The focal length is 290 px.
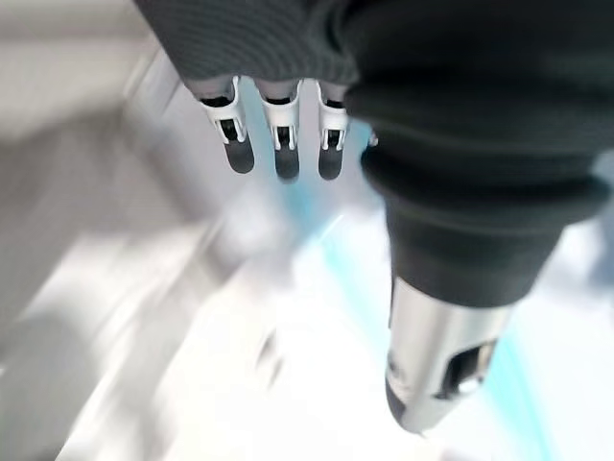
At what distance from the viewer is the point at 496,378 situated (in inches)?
8.74

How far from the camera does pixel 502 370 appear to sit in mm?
214
